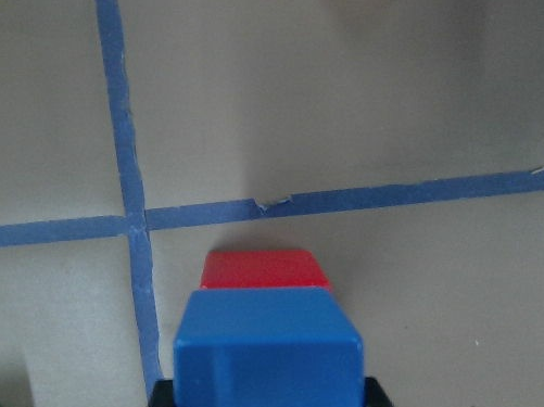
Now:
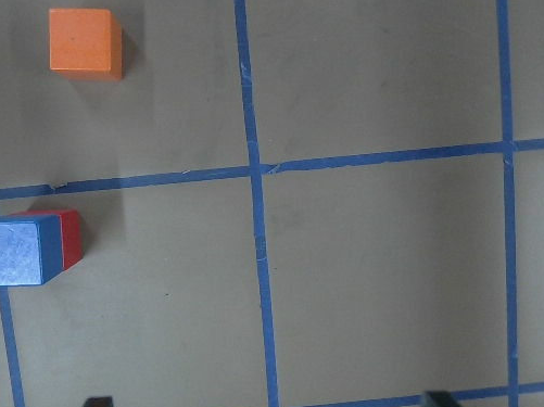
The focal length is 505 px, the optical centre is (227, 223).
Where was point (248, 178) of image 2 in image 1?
out of view
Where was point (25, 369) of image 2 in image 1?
out of view
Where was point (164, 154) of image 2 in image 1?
[498, 133]
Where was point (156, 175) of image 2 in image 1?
[478, 177]
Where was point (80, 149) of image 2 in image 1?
[323, 125]
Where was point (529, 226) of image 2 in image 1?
out of view
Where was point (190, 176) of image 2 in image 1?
out of view
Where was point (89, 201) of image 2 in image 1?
[335, 231]
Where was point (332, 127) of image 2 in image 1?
out of view
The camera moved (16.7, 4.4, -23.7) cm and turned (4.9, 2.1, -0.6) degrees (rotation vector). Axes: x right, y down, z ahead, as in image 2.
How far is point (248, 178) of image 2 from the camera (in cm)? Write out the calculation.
Same point in image 1: out of view, so can't triangulate
Depth by eye ~ 46.7 cm
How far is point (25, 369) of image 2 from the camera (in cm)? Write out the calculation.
Same point in image 1: out of view, so can't triangulate
Depth by eye ~ 48.3 cm
